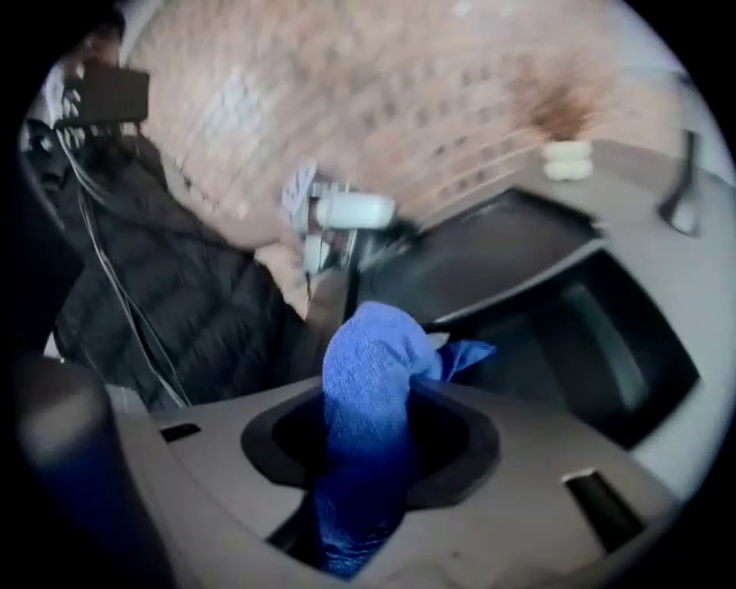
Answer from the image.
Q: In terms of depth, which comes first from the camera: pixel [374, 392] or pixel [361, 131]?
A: Pixel [374, 392]
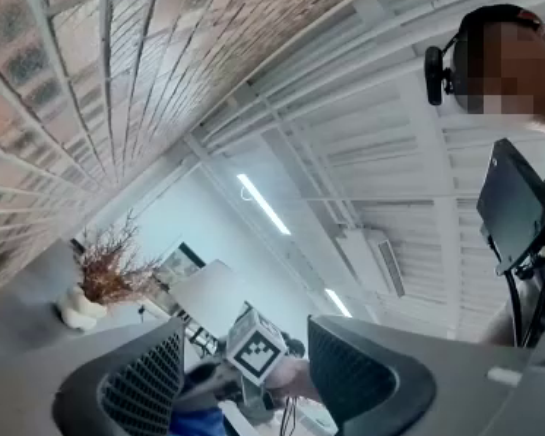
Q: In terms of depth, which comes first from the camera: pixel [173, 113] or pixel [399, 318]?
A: Pixel [173, 113]
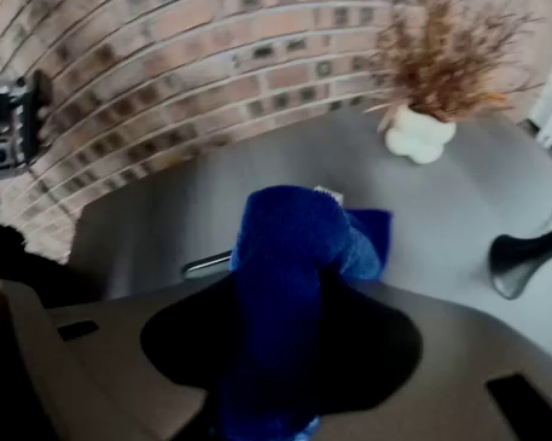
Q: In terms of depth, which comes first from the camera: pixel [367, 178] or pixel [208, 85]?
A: Pixel [367, 178]
